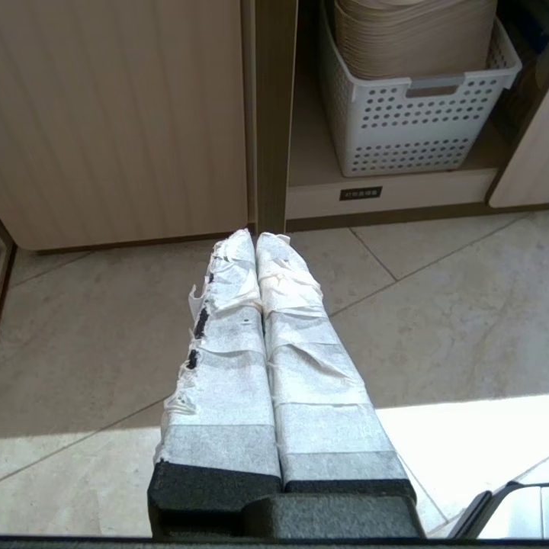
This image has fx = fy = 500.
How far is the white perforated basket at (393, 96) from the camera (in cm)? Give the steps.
True size ≈ 28.0 cm
Edge pixels: (321, 91), (494, 103)
Apparent size = sqrt((494 - 321)^2 + (103 - 91)^2) = 173 px
Distance from the camera = focal length * true size / apparent size = 500 * 28.0 / 173 = 80.9 cm
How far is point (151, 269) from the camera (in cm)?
90.7
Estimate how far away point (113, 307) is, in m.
0.866
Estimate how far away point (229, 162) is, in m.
0.754
